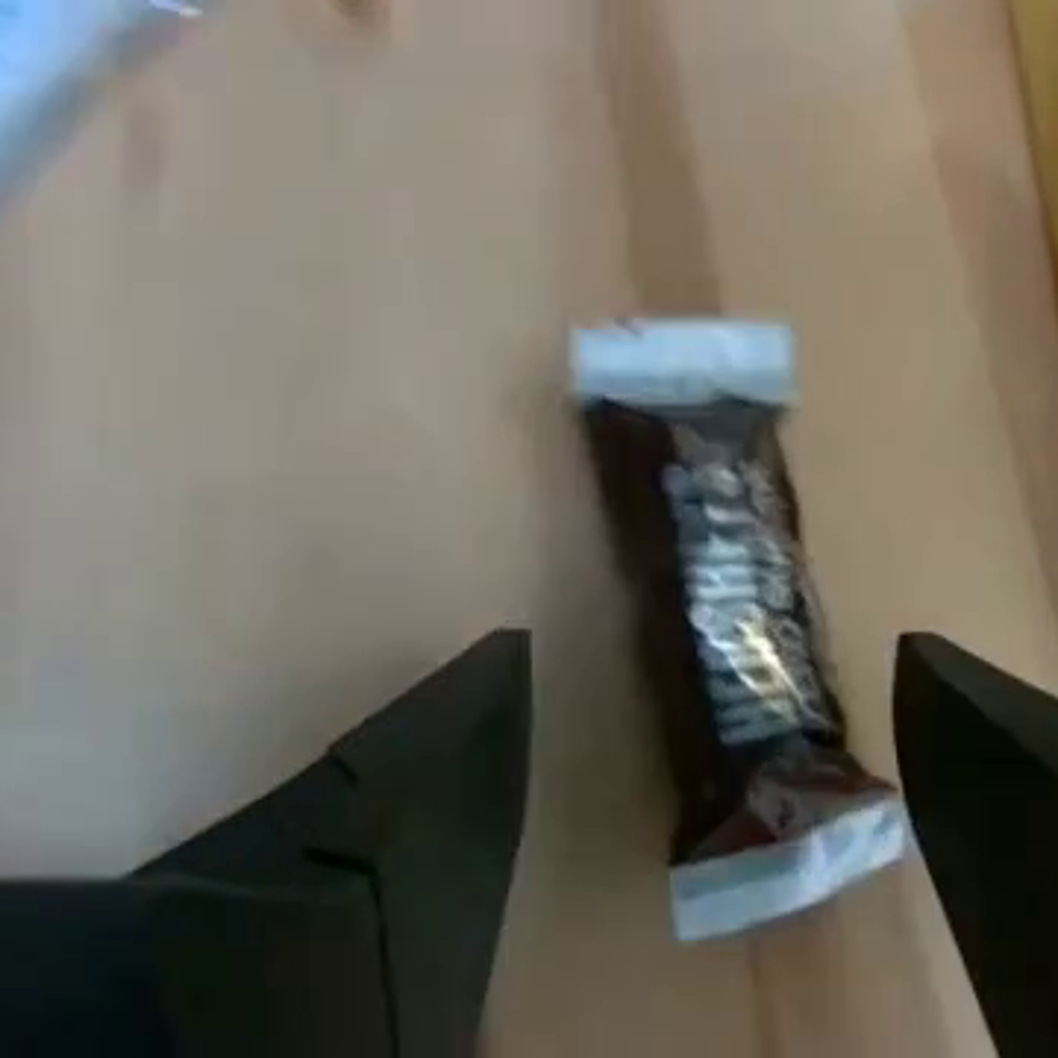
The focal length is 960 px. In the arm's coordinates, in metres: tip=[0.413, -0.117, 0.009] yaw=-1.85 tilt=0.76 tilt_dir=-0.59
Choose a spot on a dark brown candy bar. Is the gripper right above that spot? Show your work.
Dark brown candy bar: at (736, 615)
Going straight down, the gripper lands at: (728, 691)
Offset right in the picture ≈ 0.001 m
Offset up in the picture ≈ 0.009 m
Picture right, in the arm's axes = (cos(yaw), sin(yaw)) = (cos(-1.85), sin(-1.85)) = (-0.276, -0.961)
Picture up, in the arm's axes = (-sin(yaw), cos(yaw)) = (0.961, -0.276)
Move = offset right · picture right + offset up · picture up = 0.001 · (-0.276, -0.961) + 0.009 · (0.961, -0.276) = (0.008, -0.003) m
New position = tip + move = (0.413, -0.117) + (0.008, -0.003) = (0.421, -0.120) m
Distance to move = √(0.008² + (-0.003)²) = 0.009 m
Lined up (within 0.02 m)? 0.009 < 0.02, so yes
